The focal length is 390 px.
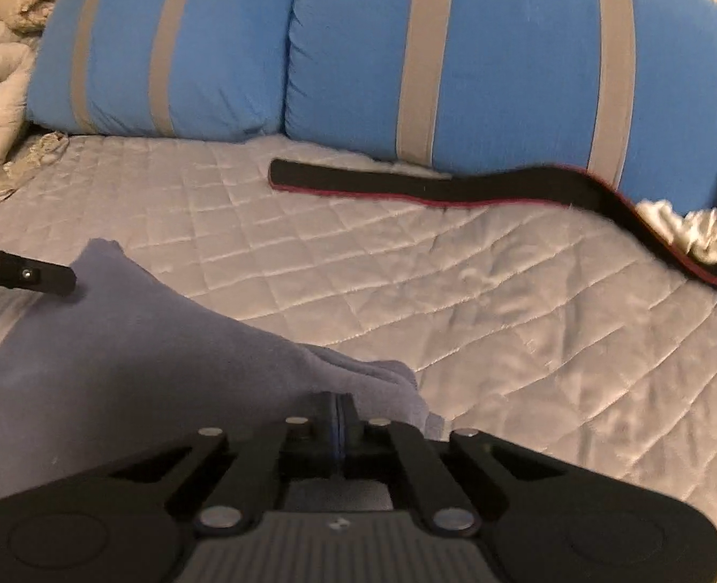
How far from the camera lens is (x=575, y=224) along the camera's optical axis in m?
0.34

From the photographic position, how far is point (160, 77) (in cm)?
48.2

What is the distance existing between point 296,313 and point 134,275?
0.394ft

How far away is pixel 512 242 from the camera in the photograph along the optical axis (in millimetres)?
331

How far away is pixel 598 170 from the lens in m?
0.36

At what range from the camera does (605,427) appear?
203mm

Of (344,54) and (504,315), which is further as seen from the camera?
(344,54)

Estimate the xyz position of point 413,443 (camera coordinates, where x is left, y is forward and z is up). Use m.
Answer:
(-0.013, 0.084, -0.034)

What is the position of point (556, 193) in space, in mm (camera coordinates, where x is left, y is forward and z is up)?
(-200, 358, 99)

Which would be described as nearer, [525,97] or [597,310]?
[597,310]

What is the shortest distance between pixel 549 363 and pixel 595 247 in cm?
14.8

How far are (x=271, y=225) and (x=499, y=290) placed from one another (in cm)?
21.7

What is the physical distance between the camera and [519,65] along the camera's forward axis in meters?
0.35

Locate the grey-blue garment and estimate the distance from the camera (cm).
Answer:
(123,351), 19.0 cm

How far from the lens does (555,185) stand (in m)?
0.36

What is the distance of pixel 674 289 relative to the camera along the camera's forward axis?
29.6cm

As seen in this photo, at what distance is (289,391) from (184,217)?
29.1cm

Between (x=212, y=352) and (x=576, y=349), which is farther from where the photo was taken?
(x=576, y=349)
